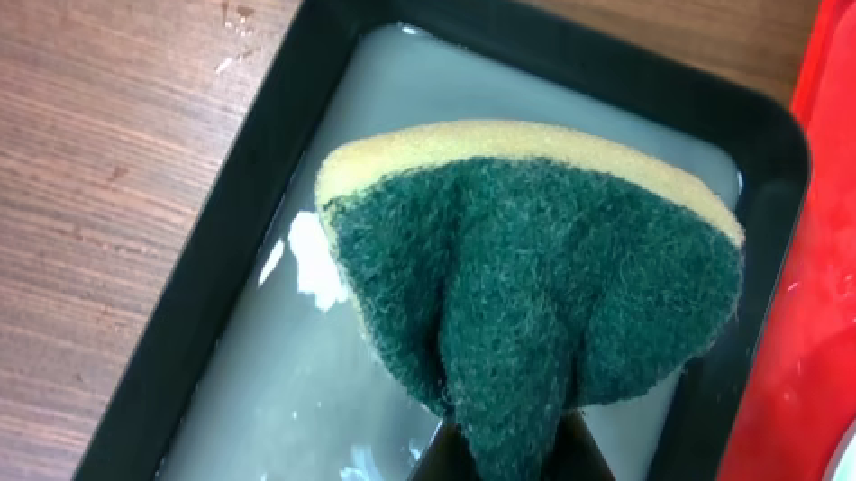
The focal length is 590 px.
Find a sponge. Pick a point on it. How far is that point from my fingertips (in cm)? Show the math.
Where the fingertips would meet: pixel (509, 422), depth ~ 9.5 cm
Sponge: pixel (537, 251), depth ~ 6.8 cm
Forward = object depth - fingertip depth = 6.8 - 9.5 = -2.7 cm
Right of the fingertips ~ 0.4 cm
Down from the fingertips ~ -3.0 cm
Total distance = sqrt(forward**2 + right**2 + down**2) = sqrt((-2.7)**2 + 0.4**2 + (-3.0)**2) = 4.1 cm
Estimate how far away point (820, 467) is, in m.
0.223
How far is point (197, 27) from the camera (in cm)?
24.6
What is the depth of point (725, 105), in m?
0.217
